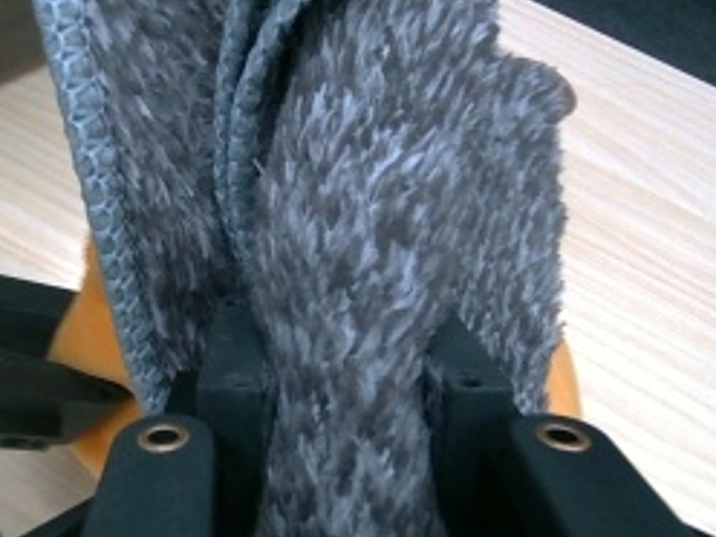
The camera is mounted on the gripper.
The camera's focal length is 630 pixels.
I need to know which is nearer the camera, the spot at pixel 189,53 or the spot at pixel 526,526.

spot at pixel 526,526

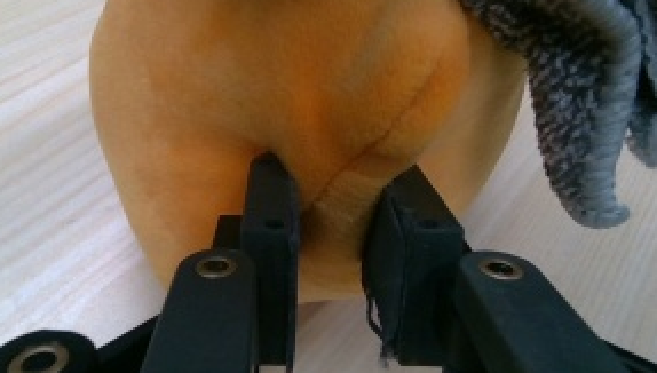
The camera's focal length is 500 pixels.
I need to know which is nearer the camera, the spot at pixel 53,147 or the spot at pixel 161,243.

spot at pixel 161,243

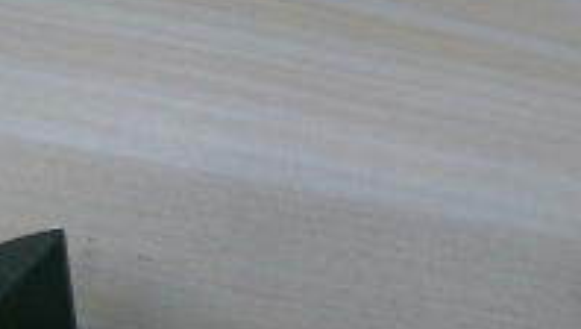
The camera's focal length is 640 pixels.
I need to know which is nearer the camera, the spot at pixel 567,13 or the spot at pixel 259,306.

spot at pixel 259,306

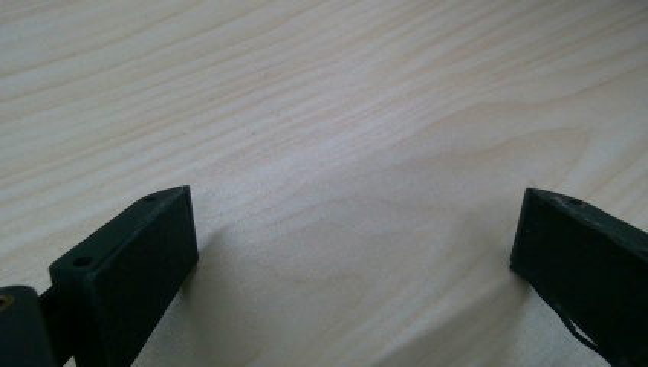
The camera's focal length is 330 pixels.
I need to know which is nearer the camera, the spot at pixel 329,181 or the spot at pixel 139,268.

spot at pixel 139,268

